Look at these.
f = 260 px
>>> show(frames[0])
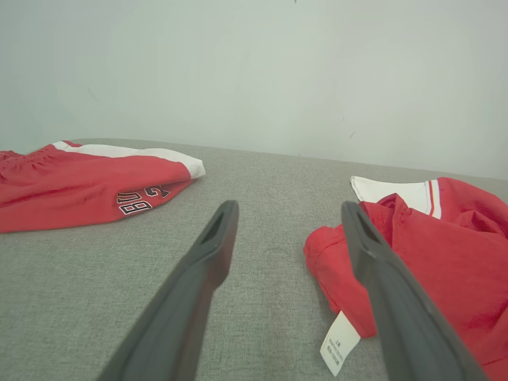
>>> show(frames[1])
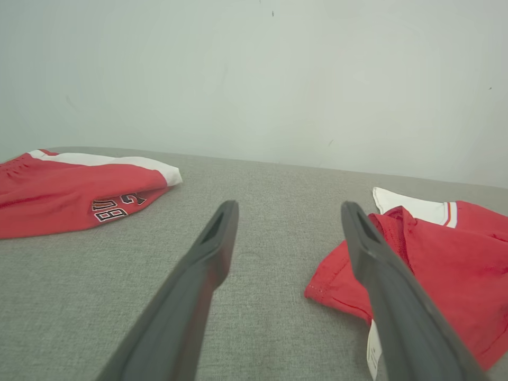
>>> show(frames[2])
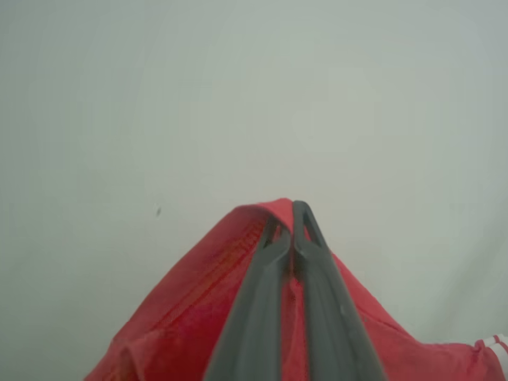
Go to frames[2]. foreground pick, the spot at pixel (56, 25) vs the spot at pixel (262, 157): the spot at pixel (56, 25)
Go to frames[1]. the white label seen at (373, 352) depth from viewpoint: 17.6 centimeters
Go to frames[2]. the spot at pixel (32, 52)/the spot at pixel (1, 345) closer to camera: the spot at pixel (32, 52)
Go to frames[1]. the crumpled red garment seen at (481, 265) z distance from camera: 23.8 centimeters
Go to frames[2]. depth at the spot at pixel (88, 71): 27.1 centimeters
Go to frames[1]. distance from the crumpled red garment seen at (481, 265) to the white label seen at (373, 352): 16.7 centimeters
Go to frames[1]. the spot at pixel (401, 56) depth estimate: 56.5 centimeters
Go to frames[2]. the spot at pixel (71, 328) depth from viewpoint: 31.8 centimeters
